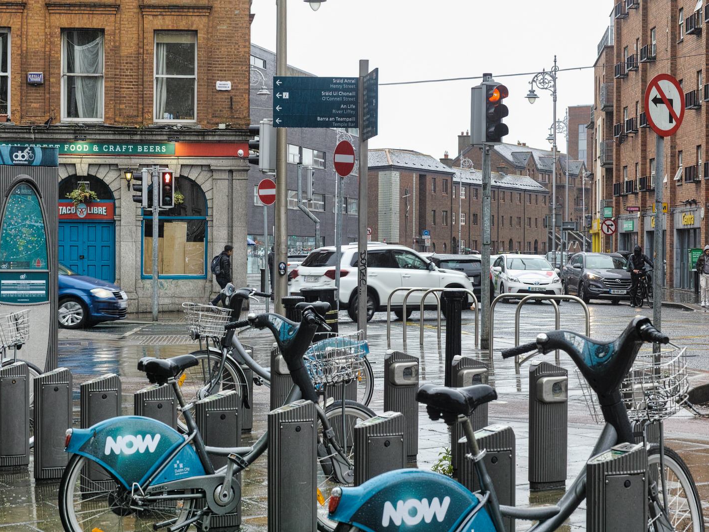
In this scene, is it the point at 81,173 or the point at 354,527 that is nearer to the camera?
the point at 354,527

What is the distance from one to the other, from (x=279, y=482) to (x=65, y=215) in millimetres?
22685

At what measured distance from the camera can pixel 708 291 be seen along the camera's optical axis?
2748cm

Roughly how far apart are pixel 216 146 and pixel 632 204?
29.5 meters

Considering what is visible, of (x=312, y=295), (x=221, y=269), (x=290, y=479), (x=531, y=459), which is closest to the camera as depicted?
(x=290, y=479)

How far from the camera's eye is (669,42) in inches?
1647

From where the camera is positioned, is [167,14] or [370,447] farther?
[167,14]

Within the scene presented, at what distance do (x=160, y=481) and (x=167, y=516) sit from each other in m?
0.46

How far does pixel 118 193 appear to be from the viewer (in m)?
25.7

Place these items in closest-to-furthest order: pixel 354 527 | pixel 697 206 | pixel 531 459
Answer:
pixel 354 527
pixel 531 459
pixel 697 206

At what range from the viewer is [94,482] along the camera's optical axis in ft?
16.3

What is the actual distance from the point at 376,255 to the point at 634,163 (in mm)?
30428

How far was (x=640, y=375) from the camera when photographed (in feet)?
12.4

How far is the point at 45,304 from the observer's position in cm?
853

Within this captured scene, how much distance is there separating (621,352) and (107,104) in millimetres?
24215

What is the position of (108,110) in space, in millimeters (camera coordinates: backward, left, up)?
(-25865, 6918, 4355)

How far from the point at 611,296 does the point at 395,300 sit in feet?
31.5

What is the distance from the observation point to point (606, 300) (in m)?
31.4

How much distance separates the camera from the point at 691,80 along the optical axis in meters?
39.7

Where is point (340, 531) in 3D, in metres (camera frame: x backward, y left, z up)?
(-3.21, 0.05, -0.93)

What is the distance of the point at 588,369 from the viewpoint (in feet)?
11.9

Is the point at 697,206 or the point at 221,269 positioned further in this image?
the point at 697,206

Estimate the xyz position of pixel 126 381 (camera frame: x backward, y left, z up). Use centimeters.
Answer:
(-1102, 273, -138)
